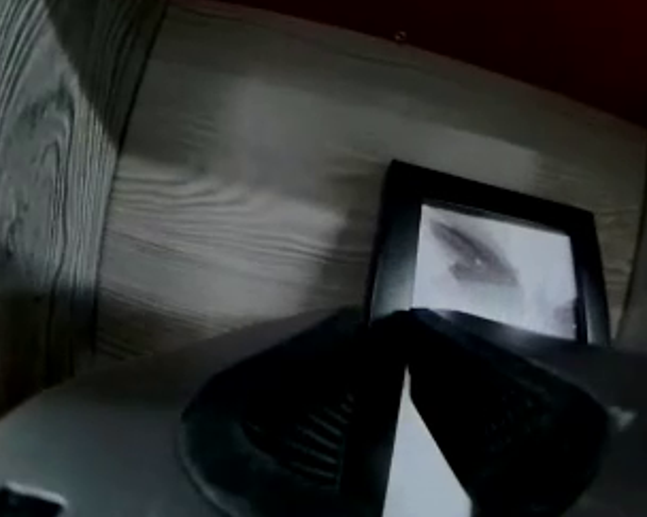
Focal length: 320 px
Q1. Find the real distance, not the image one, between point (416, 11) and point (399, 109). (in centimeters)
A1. approx. 4.6 cm

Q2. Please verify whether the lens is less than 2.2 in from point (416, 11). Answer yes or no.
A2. no

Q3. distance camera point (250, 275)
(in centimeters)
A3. approx. 15.2 cm

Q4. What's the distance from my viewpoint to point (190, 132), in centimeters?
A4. approx. 13.8 cm

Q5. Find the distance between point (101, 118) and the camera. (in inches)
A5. approx. 4.7 in

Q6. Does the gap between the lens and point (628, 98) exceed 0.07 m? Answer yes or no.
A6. yes

